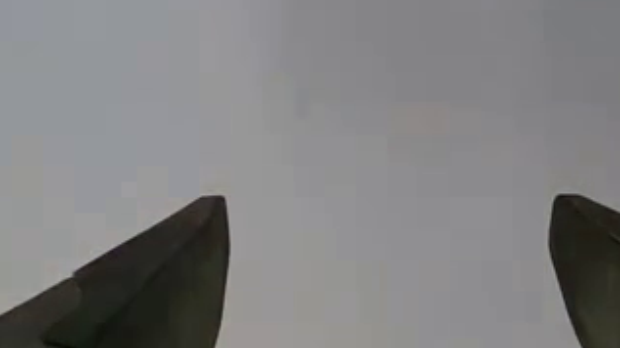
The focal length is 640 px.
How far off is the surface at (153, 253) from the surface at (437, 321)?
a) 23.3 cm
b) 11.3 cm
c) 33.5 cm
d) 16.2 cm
d

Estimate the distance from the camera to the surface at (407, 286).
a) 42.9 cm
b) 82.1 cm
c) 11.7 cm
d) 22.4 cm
d

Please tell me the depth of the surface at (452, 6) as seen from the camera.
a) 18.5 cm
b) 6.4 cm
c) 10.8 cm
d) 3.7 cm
a

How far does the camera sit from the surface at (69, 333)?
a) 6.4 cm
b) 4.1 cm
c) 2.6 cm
a

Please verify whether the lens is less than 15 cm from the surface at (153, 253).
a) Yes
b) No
a

